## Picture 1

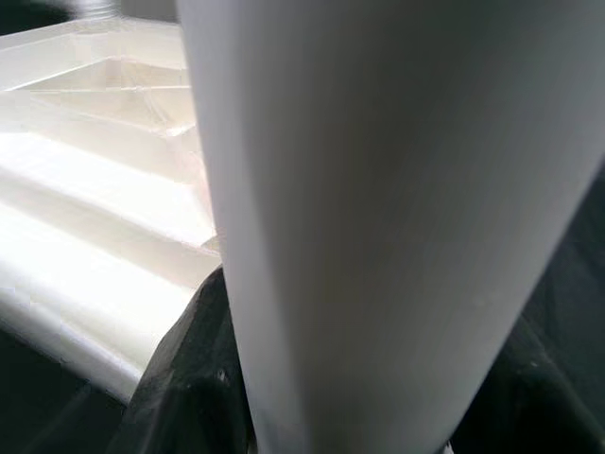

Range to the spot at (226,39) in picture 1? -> 1.7 inches
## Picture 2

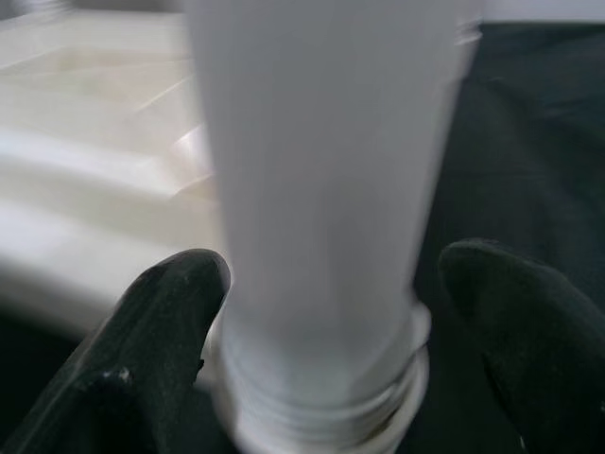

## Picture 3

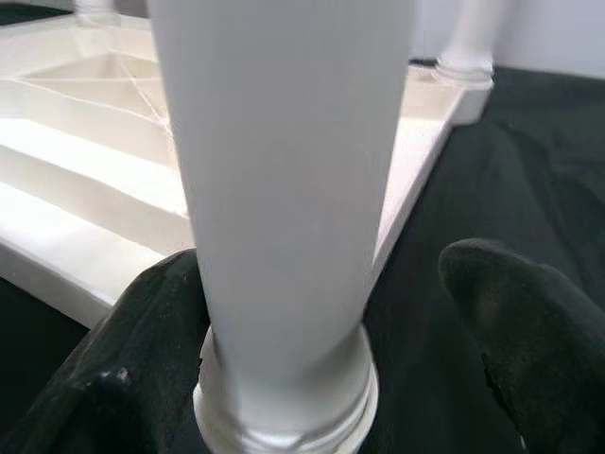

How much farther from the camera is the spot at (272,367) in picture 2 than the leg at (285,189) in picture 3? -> 1.5 inches
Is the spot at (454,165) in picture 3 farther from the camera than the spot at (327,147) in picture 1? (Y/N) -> Y
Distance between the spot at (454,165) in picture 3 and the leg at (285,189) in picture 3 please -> 8.8 inches
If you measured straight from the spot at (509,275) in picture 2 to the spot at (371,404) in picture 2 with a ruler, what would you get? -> 1.7 inches
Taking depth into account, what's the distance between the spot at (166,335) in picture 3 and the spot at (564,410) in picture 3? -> 2.5 inches
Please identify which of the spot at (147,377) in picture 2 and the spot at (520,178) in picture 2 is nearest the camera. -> the spot at (147,377) in picture 2
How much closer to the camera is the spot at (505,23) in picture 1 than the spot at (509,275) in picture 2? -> 1.4 inches
